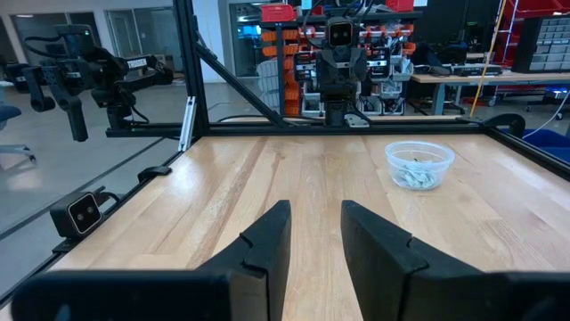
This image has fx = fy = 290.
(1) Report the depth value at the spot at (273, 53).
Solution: About 264.7 cm
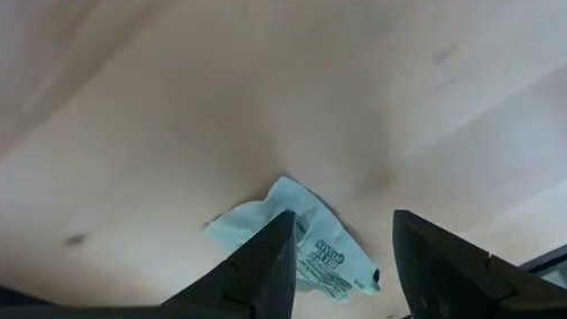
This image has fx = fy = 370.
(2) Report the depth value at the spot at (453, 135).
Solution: About 10.5 cm
